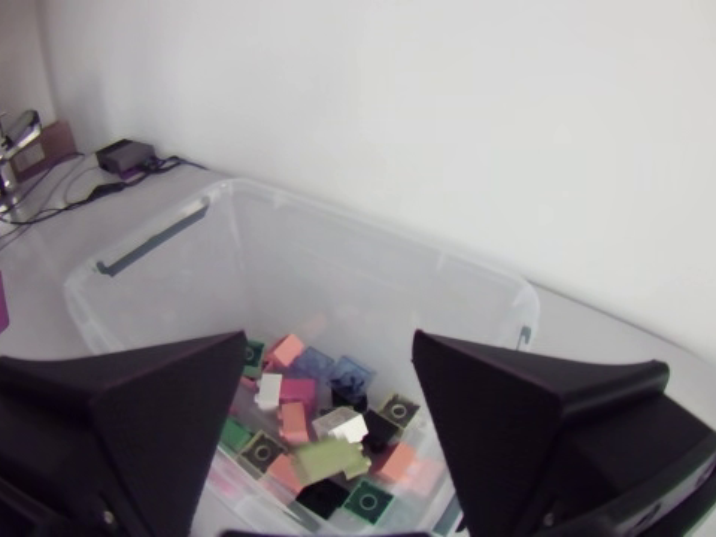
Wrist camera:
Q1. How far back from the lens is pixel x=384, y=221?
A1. Around 22.1 in

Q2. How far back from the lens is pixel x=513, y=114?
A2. Around 13.8 in

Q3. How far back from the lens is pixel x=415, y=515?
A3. Around 9.1 in

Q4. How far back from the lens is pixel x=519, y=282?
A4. Around 7.5 in

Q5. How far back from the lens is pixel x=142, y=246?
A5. Around 9.4 in

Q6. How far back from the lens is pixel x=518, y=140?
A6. Around 14.4 in

